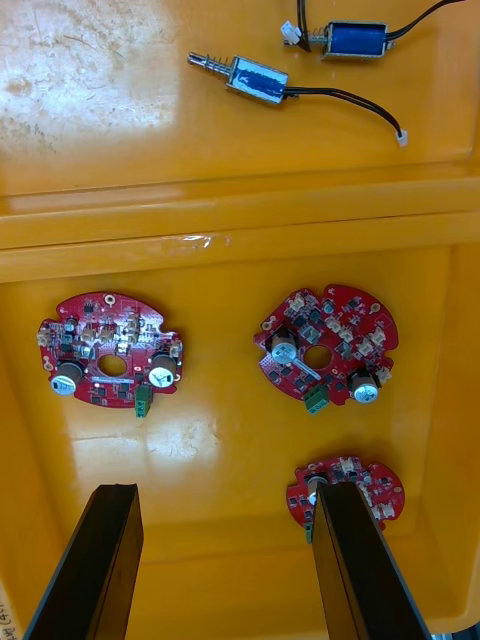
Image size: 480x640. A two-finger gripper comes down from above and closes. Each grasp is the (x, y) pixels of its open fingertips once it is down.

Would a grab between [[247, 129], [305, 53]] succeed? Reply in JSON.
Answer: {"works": true}

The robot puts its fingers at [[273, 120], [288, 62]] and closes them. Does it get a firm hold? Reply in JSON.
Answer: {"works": true}

